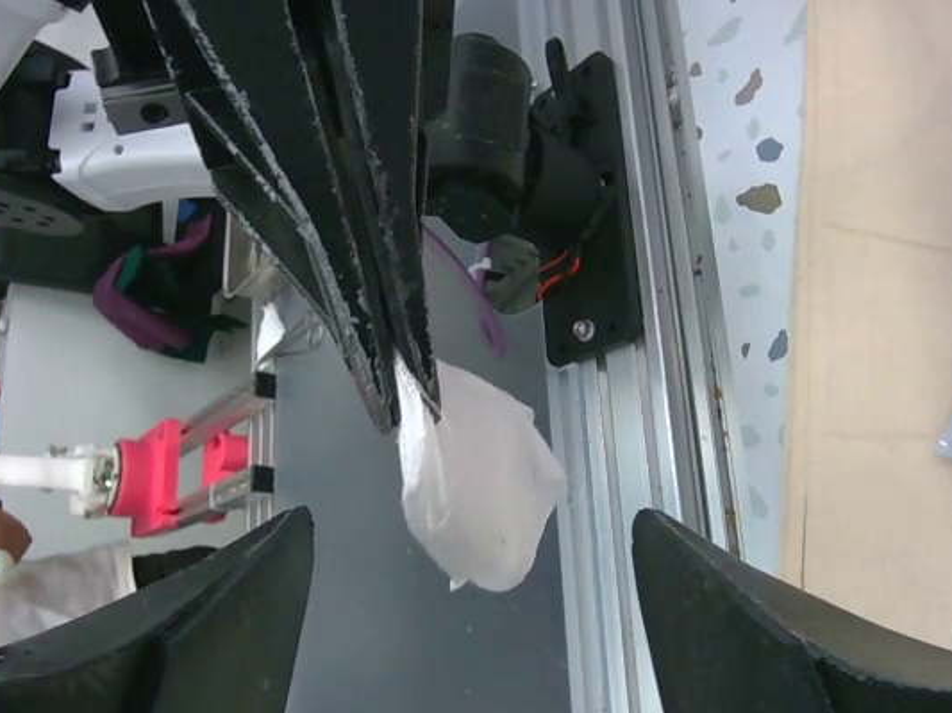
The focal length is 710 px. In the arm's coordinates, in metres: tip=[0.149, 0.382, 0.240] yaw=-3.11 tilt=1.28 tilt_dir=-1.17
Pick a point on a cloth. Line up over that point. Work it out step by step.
Cloth: at (915, 540)
Going straight down, the gripper lands at: (471, 524)
Gap right in the picture ~ 0.010 m
Gap up in the picture ~ 0.008 m (measured parallel to the ground, though from here the point appears below the landing spot)
Picture right, in the arm's axes = (cos(yaw), sin(yaw)) = (cos(-3.11), sin(-3.11)) = (-1.000, -0.032)
Picture up, in the arm's axes = (-sin(yaw), cos(yaw)) = (0.032, -1.000)
Move = gap right * picture right + gap up * picture up = 0.010 * (-1.000, -0.032) + 0.008 * (0.032, -1.000) = (-0.010, -0.008) m
New position = tip + move = (0.149, 0.382) + (-0.010, -0.008) = (0.139, 0.374) m
Distance to move = sqrt((-0.010)**2 + (-0.008)**2) = 0.013 m
Lined up before moving (within 0.02 m)? 0.013 < 0.02, so yes
